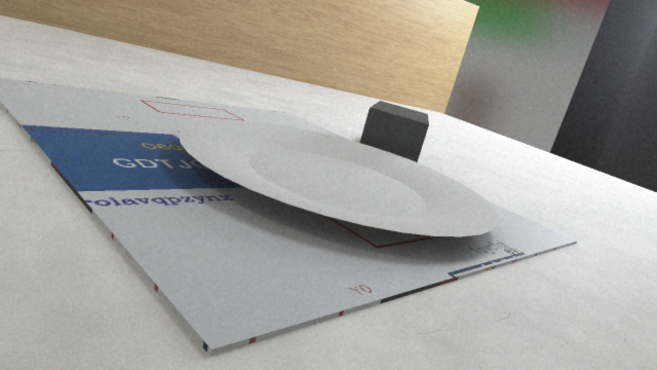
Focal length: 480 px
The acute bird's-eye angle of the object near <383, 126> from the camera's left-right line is 79°.
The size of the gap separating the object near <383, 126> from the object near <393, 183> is 0.019 m.
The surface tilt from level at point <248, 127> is 10°.
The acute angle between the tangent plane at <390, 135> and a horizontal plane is 90°.
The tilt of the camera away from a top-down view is 74°.
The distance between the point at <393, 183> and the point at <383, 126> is 0.114 m.
